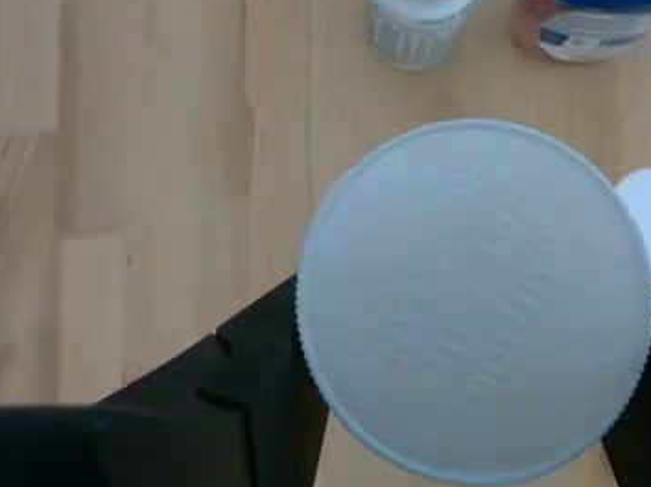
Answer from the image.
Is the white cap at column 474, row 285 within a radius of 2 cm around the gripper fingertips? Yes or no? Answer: No.
